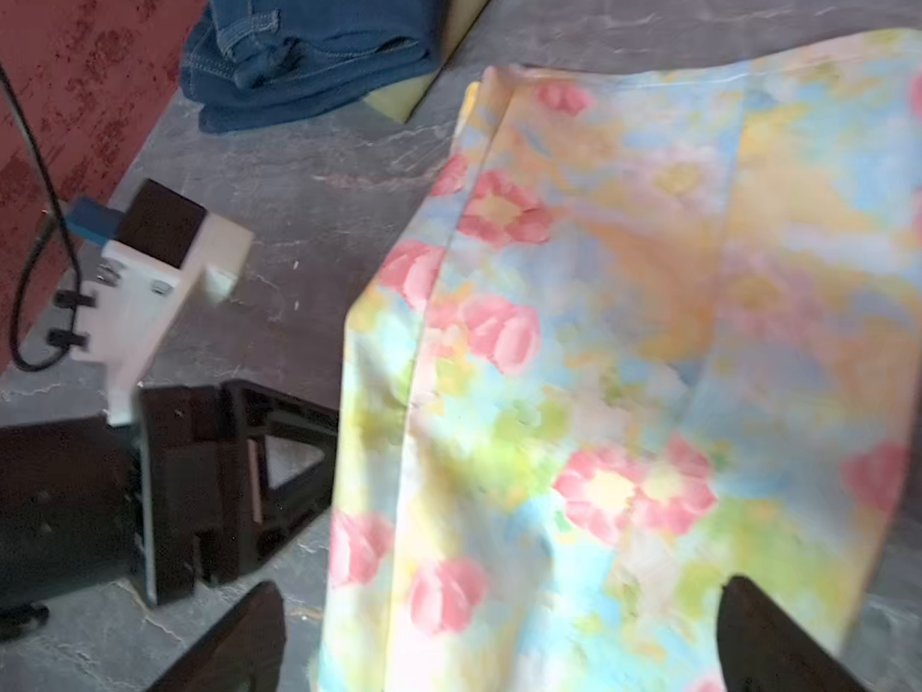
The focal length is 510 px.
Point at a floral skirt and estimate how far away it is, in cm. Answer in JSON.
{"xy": [640, 321], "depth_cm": 20.7}
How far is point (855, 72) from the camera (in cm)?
24.0
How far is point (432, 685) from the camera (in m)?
0.185
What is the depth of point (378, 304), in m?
0.206
